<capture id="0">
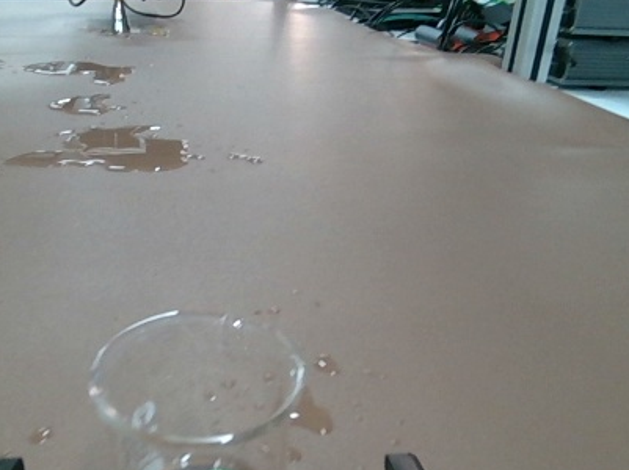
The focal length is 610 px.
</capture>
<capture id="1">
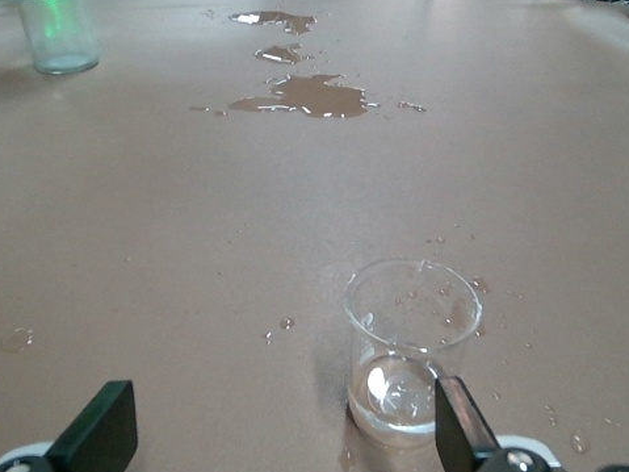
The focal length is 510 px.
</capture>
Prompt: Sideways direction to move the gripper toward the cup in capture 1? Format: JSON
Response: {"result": "right"}

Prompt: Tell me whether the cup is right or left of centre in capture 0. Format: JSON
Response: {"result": "left"}

